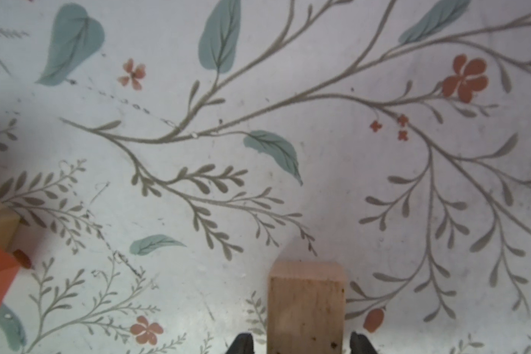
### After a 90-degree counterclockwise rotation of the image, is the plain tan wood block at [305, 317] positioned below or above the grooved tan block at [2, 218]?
above

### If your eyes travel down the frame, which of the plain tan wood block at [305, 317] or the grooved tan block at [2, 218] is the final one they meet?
the plain tan wood block

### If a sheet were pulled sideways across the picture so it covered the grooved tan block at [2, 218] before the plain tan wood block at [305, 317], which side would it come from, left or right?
left

